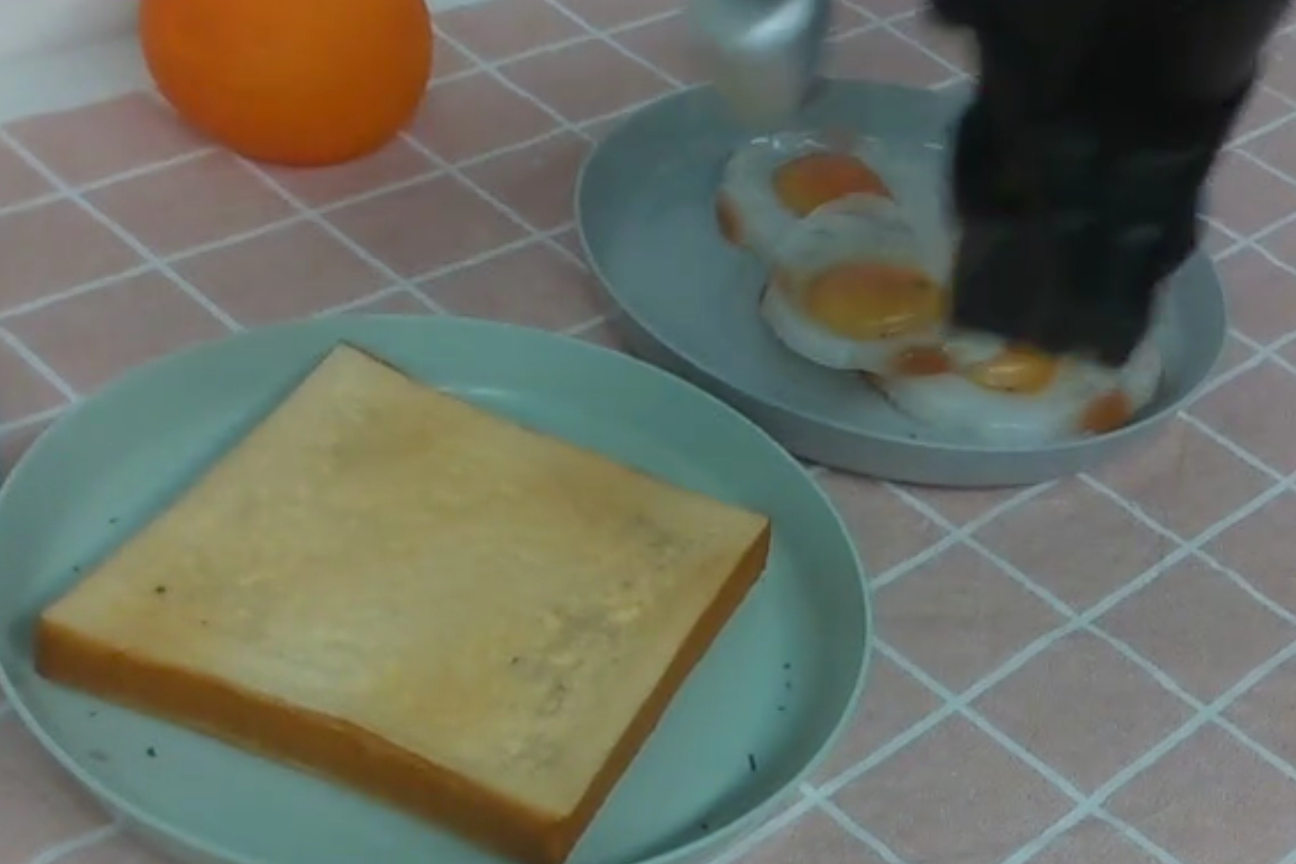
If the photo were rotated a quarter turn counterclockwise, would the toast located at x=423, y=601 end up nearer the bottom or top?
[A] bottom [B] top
A
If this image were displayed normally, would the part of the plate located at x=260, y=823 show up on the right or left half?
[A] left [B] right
A
